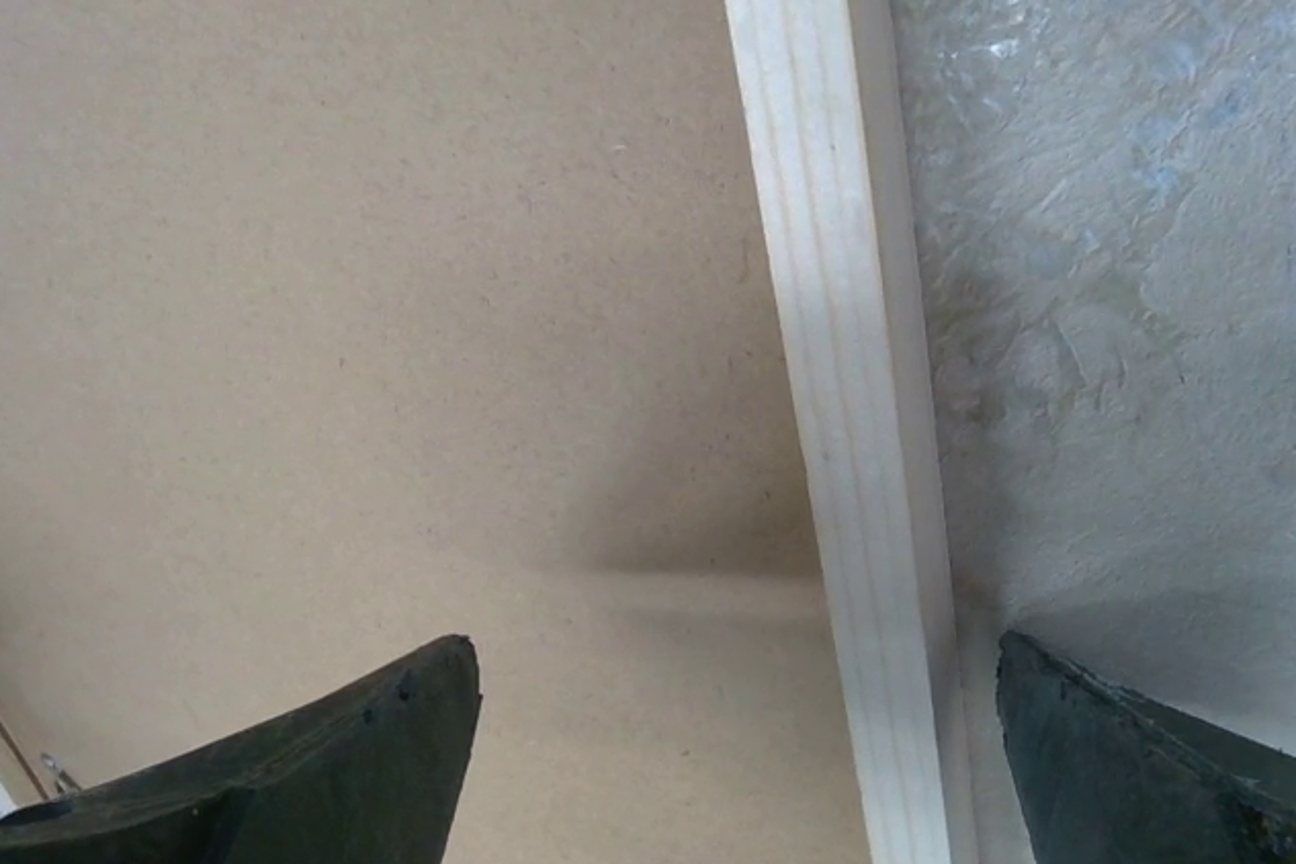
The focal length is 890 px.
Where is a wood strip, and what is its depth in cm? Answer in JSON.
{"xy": [817, 80], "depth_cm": 11.2}
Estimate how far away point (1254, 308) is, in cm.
11.5
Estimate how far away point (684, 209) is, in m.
0.134
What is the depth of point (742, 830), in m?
0.186
